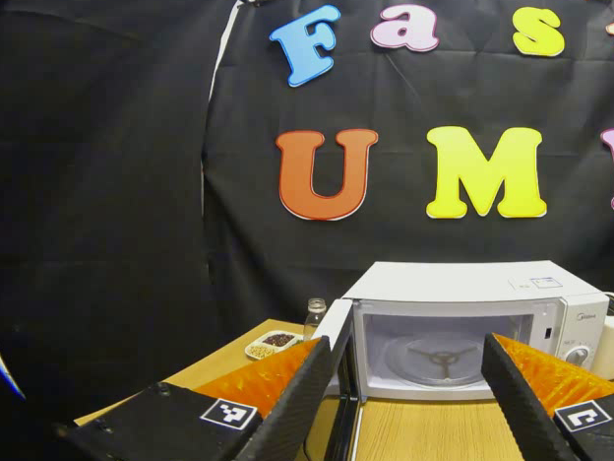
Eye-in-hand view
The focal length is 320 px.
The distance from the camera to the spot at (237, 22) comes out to 92.7 centimeters.
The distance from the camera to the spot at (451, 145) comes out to 74.7 centimeters.
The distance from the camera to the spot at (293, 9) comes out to 89.1 centimeters.
